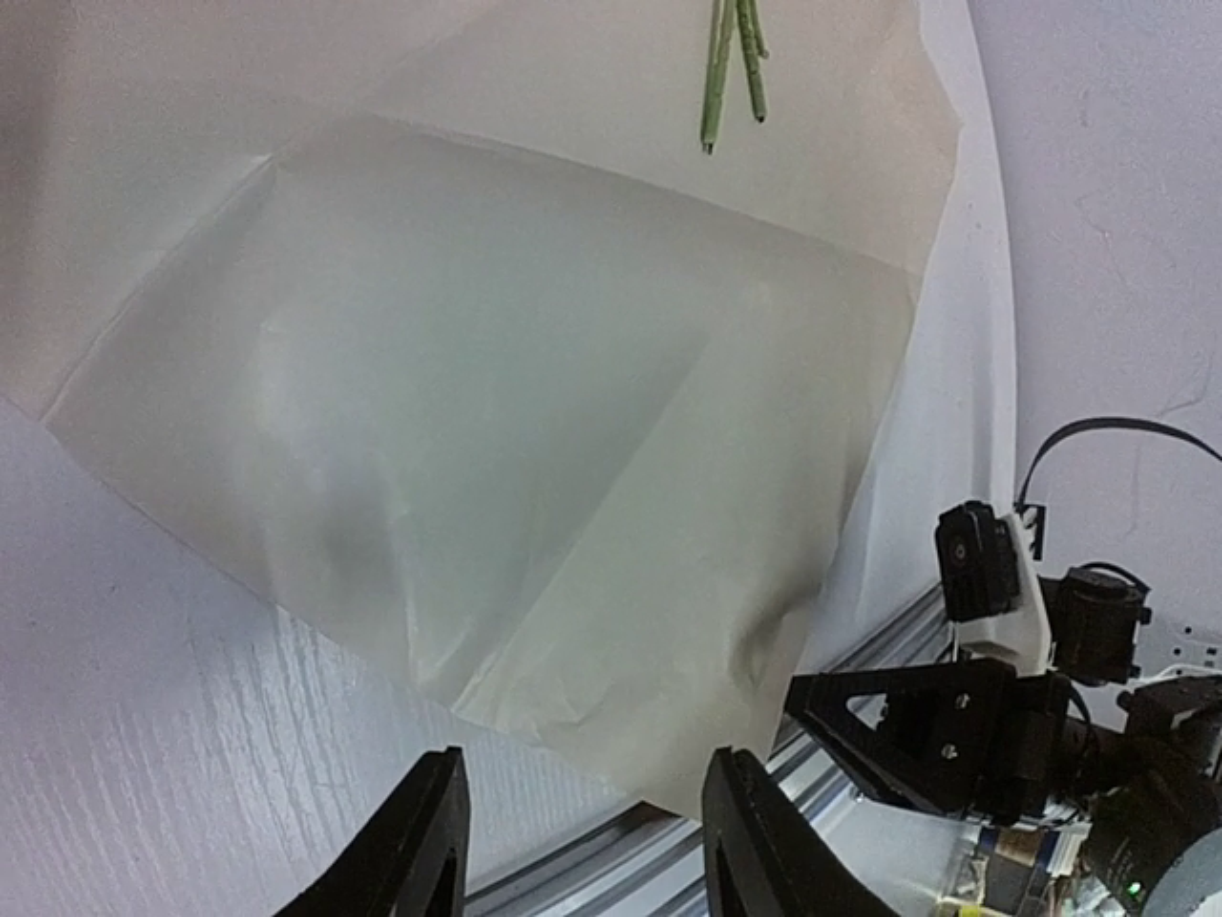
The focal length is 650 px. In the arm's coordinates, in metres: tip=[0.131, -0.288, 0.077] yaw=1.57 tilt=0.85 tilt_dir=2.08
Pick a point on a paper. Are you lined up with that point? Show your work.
Paper: pixel (520, 415)
Where the gripper would land if lowered vertically: (372, 640)
Gap right in the picture ≈ 0.047 m
Gap up in the picture ≈ 0.054 m
Picture right, in the arm's axes = (cos(yaw), sin(yaw)) = (cos(1.57), sin(1.57)) = (0.001, 1.000)
Picture up, in the arm's axes = (-sin(yaw), cos(yaw)) = (-1.000, 0.001)
Move = gap right × picture right + gap up × picture up = 0.047 × (0.001, 1.000) + 0.054 × (-1.000, 0.001) = (-0.054, 0.047) m
New position = tip + move = (0.131, -0.288) + (-0.054, 0.047) = (0.077, -0.241) m
Length of the move = √((-0.054)² + 0.047²) = 0.072 m
Lined up (within 0.02 m)? 0.072 ≥ 0.02, so no
